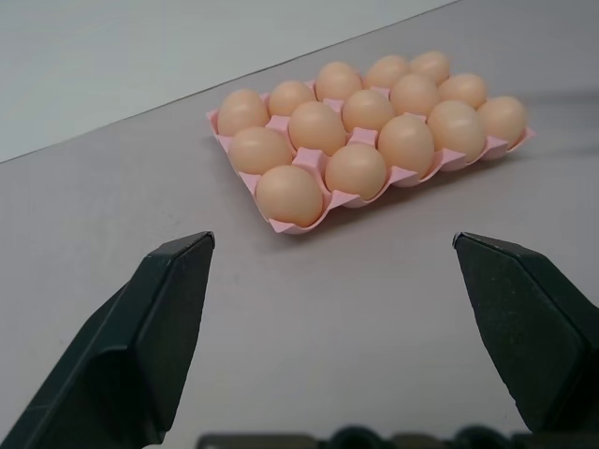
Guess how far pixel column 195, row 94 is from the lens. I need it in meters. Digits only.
0.350
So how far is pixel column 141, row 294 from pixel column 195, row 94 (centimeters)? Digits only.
32.4
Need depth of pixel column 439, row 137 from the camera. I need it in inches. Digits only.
10.1
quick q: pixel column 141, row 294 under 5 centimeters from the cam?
No
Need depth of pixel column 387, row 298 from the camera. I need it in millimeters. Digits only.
212
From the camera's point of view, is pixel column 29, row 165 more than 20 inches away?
No
